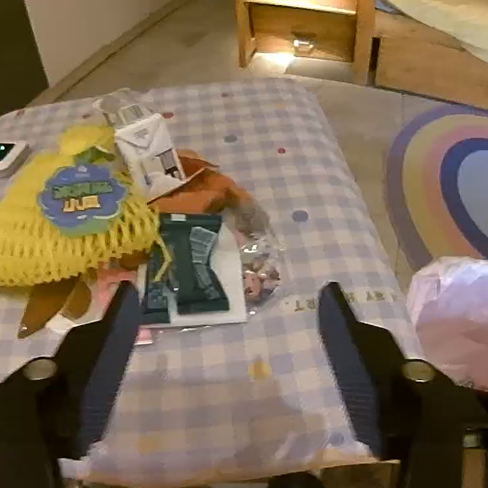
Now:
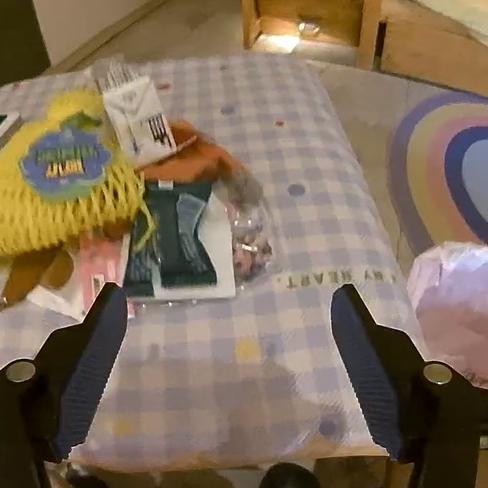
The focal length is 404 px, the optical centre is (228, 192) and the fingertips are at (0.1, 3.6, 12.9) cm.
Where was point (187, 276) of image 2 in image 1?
[202, 304]
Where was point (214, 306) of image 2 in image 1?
[227, 330]
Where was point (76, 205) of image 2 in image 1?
[95, 239]
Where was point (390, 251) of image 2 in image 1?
[389, 269]
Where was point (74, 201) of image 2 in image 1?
[92, 235]
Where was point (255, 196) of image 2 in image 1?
[262, 224]
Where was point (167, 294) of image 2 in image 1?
[182, 321]
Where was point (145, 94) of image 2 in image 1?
[156, 130]
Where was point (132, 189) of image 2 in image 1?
[148, 223]
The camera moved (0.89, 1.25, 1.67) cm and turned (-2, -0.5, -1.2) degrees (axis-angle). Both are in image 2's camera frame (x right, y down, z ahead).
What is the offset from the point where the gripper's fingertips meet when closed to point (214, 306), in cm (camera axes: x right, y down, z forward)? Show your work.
Match in image 1: (227, 330)
Lens distortion: small
Without the rotation = (227, 330) rotated by (2, 0.5, 1.2) degrees = (228, 314)
Shift in x = 228 - 214 = 14 px
Pixels from centre = 228 - 228 = 0 px
Depth = (focal length * move right - pixels from centre * move ahead) / shift = (404 * 0.89 - 0 * 1.67) / 14 = (359.56 - 0) / 14 = 359.56 / 14 = 25.7 cm
Right of the camera ≈ -0.9 cm
Down from the camera ≈ 7.5 cm
Offset = (right, down, depth) - fingertips = (-0.9, 7.5, 25.7) - (0.1, 3.6, 12.9) = (-1.0, 3.9, 12.8) cm
Between the fingers? no
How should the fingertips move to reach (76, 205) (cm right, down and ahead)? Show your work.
Match in image 1: (95, 239)
Lens distortion: small
Without the rotation = (95, 239) rotated by (2, 0.5, 1.2) degrees = (99, 222)
Shift in x = 99 - 76 = 23 px
Pixels from centre = 99 - 228 = -129 px
Depth = (focal length * move right - pixels from centre * move ahead) / shift = (404 * 0.89 - (-129) * 1.67) / 23 = (359.56 - (-215.43)) / 23 = 574.99 / 23 = 25.0 cm
Right of the camera ≈ -9.9 cm
Down from the camera ≈ 0.9 cm
Offset = (right, down, depth) - fingertips = (-9.9, 0.9, 25.0) - (0.1, 3.6, 12.9) = (-10.0, -2.7, 12.1) cm
Between the fingers? no
